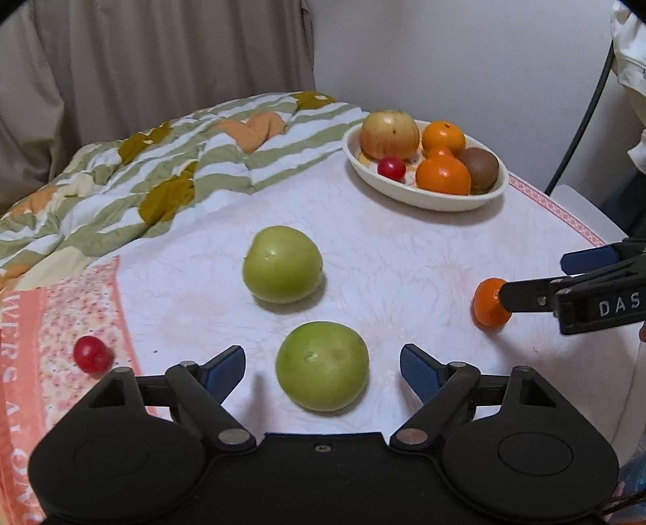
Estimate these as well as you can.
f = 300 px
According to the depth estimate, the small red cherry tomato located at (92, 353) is 16.8 centimetres from the camera.
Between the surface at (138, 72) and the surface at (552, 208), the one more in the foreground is the surface at (552, 208).
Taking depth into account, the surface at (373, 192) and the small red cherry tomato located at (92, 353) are 30.1 centimetres apart.
